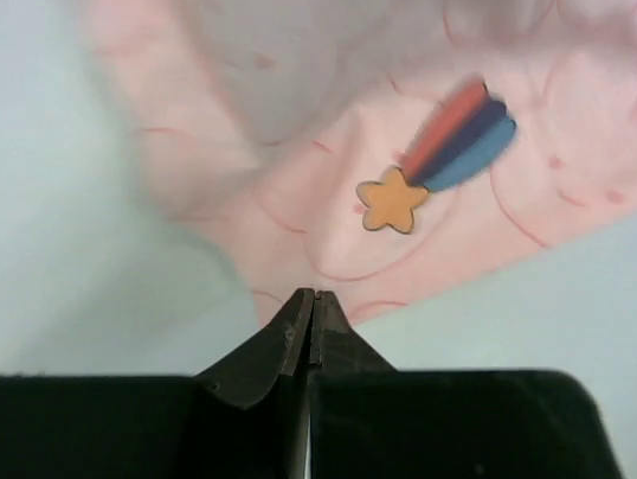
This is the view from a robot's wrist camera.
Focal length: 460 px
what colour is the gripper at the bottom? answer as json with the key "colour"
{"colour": "black"}
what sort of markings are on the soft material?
thin reddish curved lines and small dots
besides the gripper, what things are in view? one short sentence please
there's a piece of cloth with a little shooting star on it, lying on a pale surface.
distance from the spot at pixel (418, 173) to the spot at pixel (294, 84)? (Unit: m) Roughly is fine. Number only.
0.06
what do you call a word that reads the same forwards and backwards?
a palindrome
